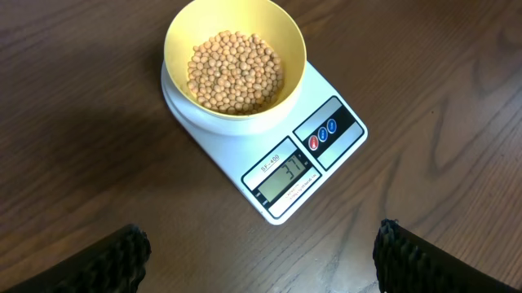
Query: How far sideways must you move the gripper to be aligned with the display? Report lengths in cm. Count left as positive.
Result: -2.9
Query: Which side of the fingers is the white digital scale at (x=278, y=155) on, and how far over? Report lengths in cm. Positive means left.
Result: -1.6
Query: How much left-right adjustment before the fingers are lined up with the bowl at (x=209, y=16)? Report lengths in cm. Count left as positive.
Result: +4.9
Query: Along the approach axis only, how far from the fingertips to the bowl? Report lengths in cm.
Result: 20.2
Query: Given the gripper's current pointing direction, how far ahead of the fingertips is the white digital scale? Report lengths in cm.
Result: 16.7
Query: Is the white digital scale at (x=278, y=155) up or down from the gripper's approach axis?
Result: down
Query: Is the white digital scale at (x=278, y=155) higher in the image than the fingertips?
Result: yes
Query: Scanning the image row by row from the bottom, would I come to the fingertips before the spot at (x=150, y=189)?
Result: yes
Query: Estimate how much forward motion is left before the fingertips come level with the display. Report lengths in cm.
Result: 16.1
